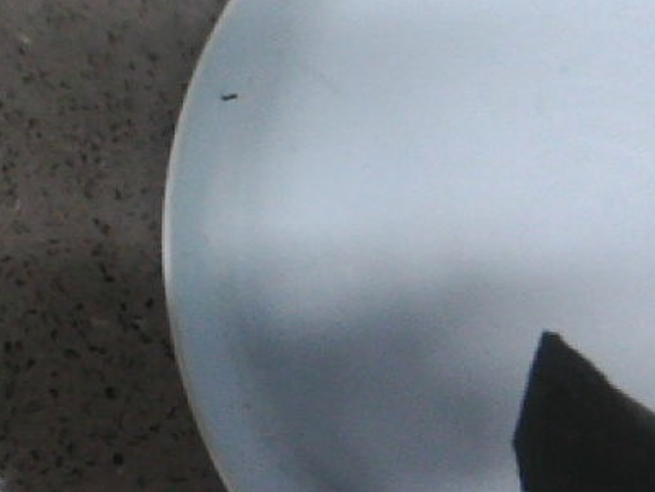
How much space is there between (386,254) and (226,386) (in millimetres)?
46

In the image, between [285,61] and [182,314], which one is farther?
[285,61]

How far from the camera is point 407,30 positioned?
18.2 cm

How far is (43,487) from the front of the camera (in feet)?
0.528

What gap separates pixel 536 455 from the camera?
106 millimetres

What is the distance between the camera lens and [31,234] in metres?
0.165

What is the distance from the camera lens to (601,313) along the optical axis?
7.17 inches

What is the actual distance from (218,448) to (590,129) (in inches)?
4.25

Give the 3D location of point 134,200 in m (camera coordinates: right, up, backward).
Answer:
(-0.041, 0.010, -0.169)

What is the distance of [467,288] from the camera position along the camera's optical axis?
7.02 inches

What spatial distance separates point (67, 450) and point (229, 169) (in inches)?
2.63

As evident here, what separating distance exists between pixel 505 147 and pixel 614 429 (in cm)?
10.3

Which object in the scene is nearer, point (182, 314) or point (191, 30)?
point (182, 314)

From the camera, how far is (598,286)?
0.599 feet

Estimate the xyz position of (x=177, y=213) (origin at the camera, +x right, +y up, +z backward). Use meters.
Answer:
(-0.029, 0.006, -0.152)

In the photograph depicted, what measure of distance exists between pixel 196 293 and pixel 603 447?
8.8 cm

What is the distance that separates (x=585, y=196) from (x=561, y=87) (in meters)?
0.025

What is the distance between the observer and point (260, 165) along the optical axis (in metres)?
0.172

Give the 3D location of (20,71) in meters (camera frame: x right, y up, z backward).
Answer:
(-0.066, 0.038, -0.168)

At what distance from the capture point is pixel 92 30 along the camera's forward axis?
17.1 centimetres
